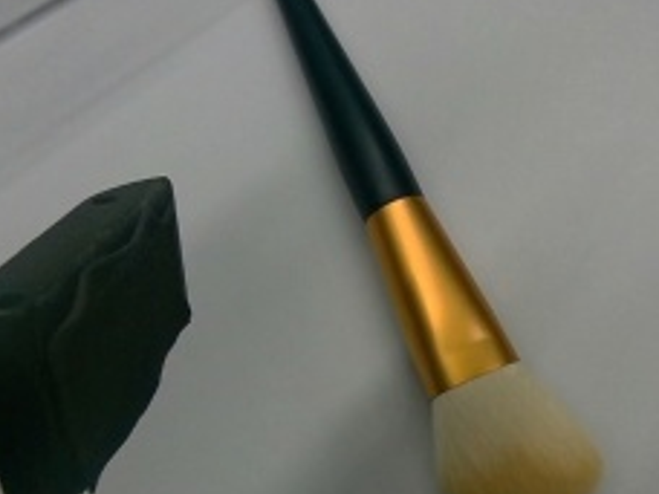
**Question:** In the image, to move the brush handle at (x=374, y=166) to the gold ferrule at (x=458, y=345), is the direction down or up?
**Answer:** down

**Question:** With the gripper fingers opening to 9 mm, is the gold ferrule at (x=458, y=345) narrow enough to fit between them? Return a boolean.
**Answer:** false

